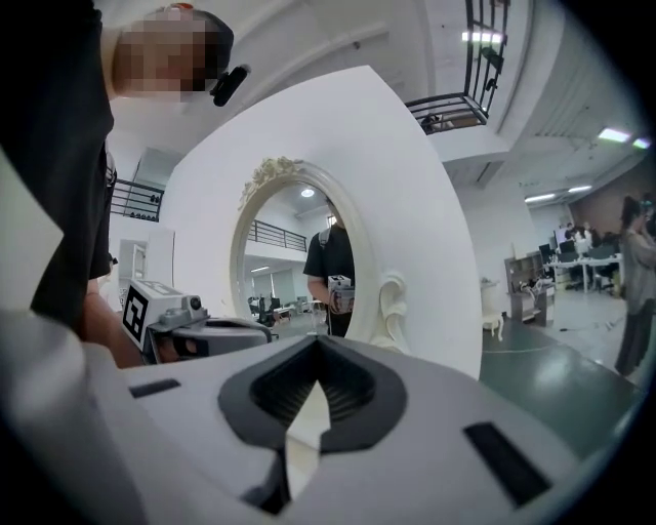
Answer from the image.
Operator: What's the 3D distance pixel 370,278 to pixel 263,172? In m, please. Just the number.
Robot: 0.454
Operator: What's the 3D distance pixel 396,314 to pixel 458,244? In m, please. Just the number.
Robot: 0.193
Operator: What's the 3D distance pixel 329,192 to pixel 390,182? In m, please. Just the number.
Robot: 0.140
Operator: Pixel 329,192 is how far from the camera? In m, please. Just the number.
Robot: 0.345
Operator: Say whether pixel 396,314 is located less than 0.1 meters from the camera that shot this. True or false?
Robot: false
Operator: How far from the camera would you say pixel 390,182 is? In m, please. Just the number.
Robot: 0.310
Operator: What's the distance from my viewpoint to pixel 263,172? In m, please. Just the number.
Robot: 0.442
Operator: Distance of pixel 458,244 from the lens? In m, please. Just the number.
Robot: 0.257
